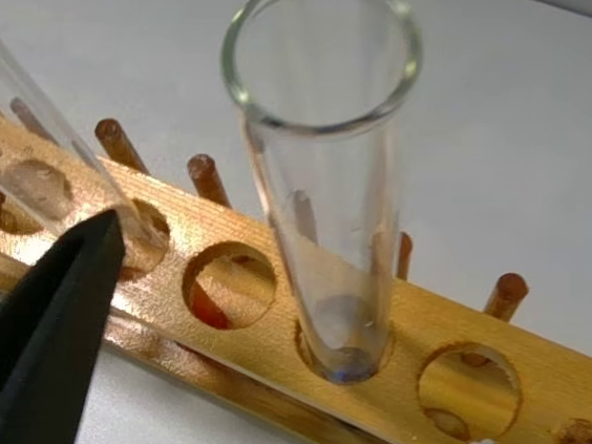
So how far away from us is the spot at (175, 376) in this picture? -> about 23.3 centimeters
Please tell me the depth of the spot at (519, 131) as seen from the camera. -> about 27.6 centimeters
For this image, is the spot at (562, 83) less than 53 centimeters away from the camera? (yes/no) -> yes
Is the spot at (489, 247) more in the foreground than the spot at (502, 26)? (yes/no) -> yes
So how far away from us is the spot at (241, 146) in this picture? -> about 28.5 centimeters
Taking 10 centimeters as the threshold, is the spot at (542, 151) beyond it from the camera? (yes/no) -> yes
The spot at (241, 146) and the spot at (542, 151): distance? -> about 12.1 centimeters
